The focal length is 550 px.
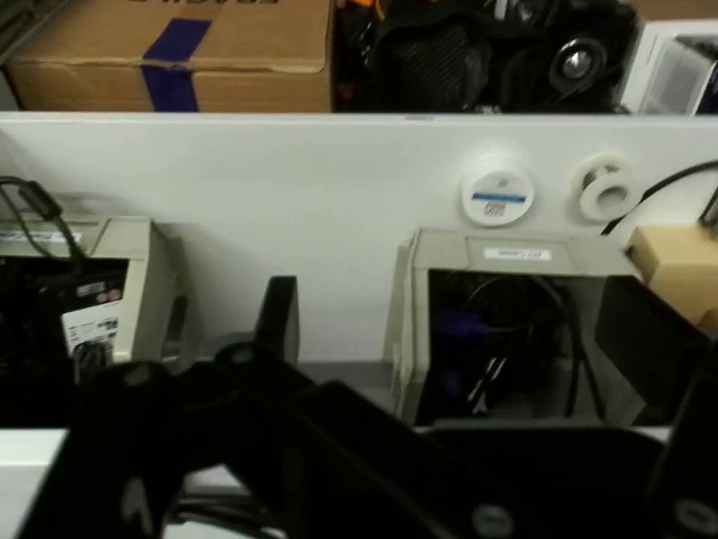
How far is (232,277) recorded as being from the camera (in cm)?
58.7

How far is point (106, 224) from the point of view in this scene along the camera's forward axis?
51.9 cm

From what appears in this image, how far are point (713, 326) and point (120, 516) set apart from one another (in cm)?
60.5

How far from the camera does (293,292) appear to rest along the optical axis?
146 mm

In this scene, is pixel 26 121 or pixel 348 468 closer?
pixel 348 468

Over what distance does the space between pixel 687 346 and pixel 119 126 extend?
486 mm

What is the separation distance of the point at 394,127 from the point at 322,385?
401 mm

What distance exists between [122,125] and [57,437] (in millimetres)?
317

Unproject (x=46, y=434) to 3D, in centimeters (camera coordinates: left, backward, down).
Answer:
(14.8, -26.0, 7.8)

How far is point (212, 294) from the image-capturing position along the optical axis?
0.600 m

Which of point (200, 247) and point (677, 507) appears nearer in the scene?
point (677, 507)

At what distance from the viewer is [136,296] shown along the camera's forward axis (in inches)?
18.60

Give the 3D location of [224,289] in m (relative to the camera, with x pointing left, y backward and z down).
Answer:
(0.146, -0.596, 0.022)

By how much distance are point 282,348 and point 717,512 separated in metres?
0.083

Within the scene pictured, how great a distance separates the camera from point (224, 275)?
0.585 m

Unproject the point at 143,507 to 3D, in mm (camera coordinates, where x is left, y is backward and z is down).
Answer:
(30, -77, 34)

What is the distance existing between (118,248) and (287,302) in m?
0.418

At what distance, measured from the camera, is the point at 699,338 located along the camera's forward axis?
12.6 cm

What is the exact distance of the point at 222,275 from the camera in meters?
0.585

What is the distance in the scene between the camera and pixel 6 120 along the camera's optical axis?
19.17 inches
